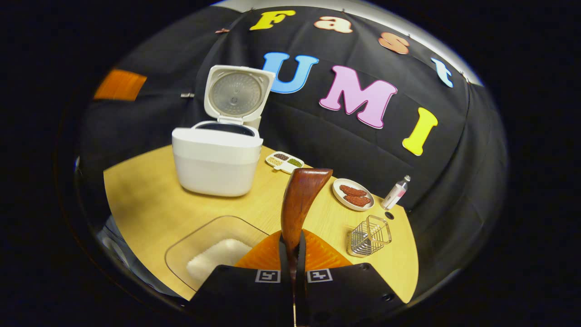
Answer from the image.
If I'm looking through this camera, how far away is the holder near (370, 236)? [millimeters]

253 millimeters

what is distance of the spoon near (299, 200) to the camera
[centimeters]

9.9 centimeters

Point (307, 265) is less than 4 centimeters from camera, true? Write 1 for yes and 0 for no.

0

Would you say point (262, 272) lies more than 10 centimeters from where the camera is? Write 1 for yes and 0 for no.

0

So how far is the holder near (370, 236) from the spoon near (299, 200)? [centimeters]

27.3 centimeters

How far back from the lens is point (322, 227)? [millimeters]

363 millimeters

